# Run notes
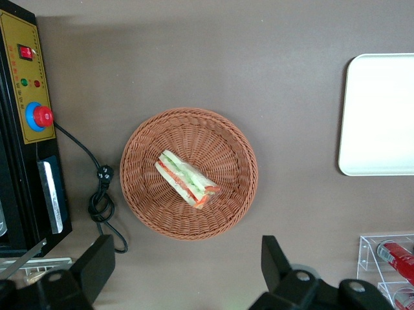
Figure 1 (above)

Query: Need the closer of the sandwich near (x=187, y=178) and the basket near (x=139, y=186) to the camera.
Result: the sandwich
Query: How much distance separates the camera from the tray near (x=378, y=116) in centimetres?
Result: roughly 55.2 cm
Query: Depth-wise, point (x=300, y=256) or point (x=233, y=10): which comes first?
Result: point (x=233, y=10)
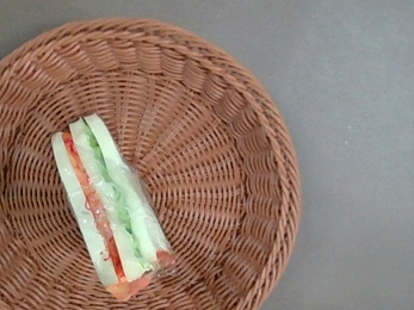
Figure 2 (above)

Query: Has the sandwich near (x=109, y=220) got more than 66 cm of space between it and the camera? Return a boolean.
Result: false
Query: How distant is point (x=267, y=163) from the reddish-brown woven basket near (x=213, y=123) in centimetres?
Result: roughly 5.9 cm
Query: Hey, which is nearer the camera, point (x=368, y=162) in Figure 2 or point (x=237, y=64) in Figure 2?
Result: point (x=237, y=64) in Figure 2
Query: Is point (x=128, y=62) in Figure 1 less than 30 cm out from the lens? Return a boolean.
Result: false
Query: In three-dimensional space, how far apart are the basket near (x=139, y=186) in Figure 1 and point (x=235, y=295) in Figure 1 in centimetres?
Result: roughly 38.7 cm
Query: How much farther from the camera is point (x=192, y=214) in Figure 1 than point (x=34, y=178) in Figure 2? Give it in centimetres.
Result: 19.5 cm
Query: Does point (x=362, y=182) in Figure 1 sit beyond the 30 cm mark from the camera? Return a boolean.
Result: true
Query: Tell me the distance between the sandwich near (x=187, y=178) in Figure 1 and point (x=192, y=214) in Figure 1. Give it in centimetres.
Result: roughly 14.1 cm
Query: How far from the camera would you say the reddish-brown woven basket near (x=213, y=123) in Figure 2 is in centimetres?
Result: roughly 40.6 cm
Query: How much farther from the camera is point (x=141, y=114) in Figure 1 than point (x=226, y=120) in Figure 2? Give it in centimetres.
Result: 15.6 cm
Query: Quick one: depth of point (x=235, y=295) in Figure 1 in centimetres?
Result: roughly 65.8 cm
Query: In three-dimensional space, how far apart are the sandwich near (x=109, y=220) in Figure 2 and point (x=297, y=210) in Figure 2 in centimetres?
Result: roughly 15.1 cm
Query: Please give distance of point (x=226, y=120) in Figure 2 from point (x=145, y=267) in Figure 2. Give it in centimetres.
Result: roughly 15.5 cm
